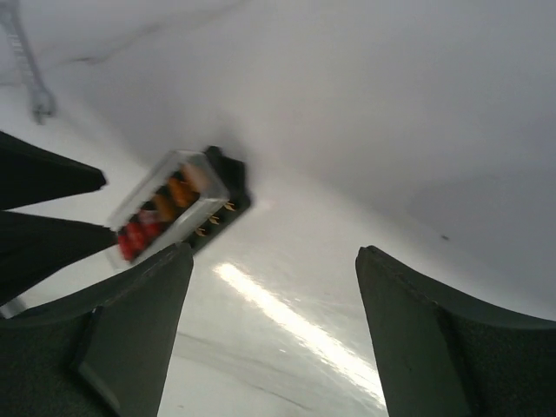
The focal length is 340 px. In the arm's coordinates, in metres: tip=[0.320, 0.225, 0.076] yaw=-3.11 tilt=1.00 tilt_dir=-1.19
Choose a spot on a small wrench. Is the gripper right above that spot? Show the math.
Small wrench: pixel (43, 102)
Spot straight below the gripper: (322, 244)
Error right in the picture ≈ -0.296 m
Error up in the picture ≈ 0.136 m
Picture right, in the arm's axes = (cos(yaw), sin(yaw)) = (cos(-3.11), sin(-3.11)) = (-1.000, -0.032)
Picture up, in the arm's axes = (-sin(yaw), cos(yaw)) = (0.032, -1.000)
Move = error right * picture right + error up * picture up = -0.296 * (-1.000, -0.032) + 0.136 * (0.032, -1.000) = (0.300, -0.127) m
New position = tip + move = (0.320, 0.225) + (0.300, -0.127) = (0.620, 0.098) m
Distance to move = sqrt(0.300^2 + (-0.127)^2) = 0.326 m
Lined up (within 0.02 m)? 0.326 >= 0.02, so no
